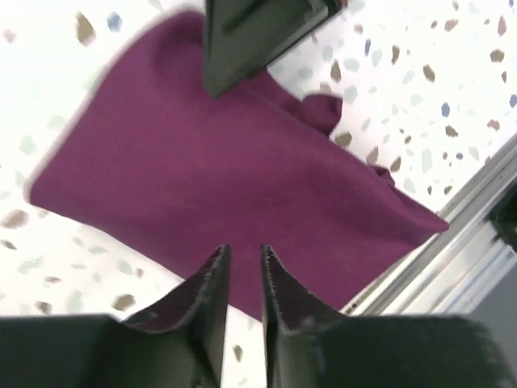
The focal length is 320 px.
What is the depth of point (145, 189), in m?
0.238
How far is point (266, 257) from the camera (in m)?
0.127
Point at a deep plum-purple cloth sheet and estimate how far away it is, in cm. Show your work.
Location: (182, 173)
Endpoints: (94, 95), (384, 271)
Size in pixels = sqrt((384 - 94)**2 + (271 - 95)**2) = 339 px
True size ~ 26.6 cm
Distance = focal length * true size / size in pixels = 320 * 26.6 / 339 = 25.1 cm
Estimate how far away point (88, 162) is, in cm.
23.3
